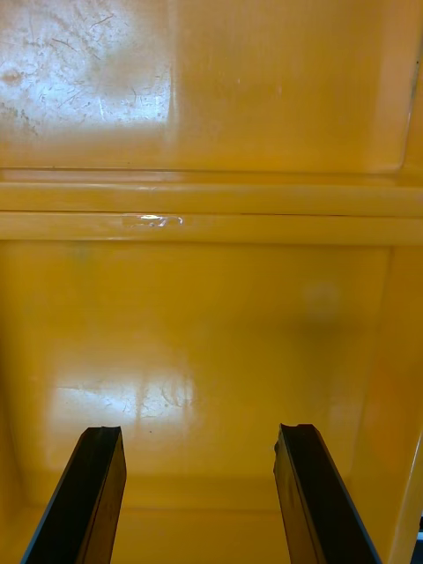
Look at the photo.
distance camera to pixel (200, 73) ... 215 mm
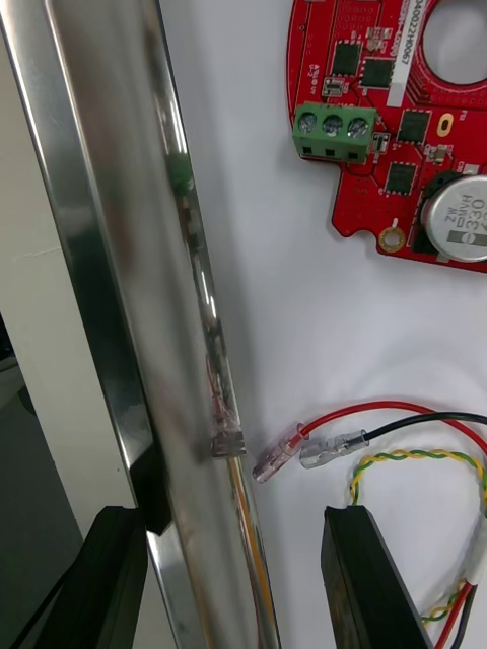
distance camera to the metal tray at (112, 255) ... 87 mm
